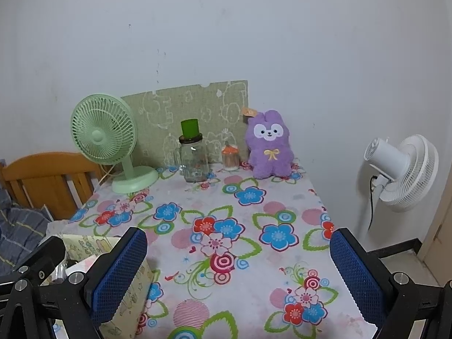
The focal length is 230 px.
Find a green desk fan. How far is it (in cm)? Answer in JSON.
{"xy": [102, 120], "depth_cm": 51.8}
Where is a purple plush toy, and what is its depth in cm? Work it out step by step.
Pixel: (267, 135)
Opposite edges: (248, 147), (288, 142)
Span in the image = sqrt((288 - 248)^2 + (147 - 142)^2) = 40 px
Real span ≈ 12.4 cm
Distance from the camera = focal length * real span / span in the image = 230 * 12.4 / 40 = 71.3 cm
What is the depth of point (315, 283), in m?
0.32
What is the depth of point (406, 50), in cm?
62.5
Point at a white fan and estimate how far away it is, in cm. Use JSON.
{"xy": [407, 168], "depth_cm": 59.7}
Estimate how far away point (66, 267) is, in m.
0.28
